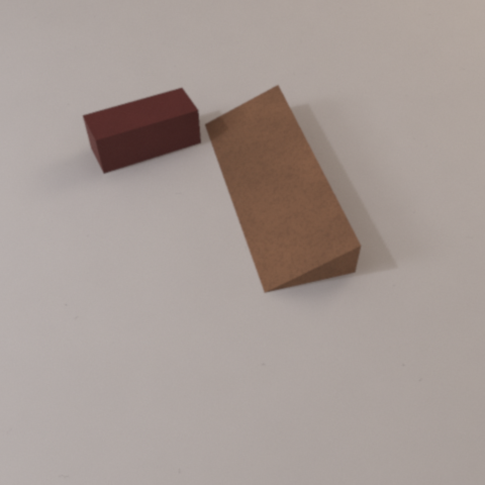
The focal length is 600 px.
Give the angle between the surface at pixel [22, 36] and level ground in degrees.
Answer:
0
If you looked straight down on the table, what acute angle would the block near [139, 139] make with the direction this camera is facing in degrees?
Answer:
64
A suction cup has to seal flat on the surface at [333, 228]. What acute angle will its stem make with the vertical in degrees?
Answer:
24
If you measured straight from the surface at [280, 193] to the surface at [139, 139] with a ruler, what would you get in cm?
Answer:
10
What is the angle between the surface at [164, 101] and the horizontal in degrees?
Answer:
0
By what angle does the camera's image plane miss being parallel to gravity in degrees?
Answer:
49
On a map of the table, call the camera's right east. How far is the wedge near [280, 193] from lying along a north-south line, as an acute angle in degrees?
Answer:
14
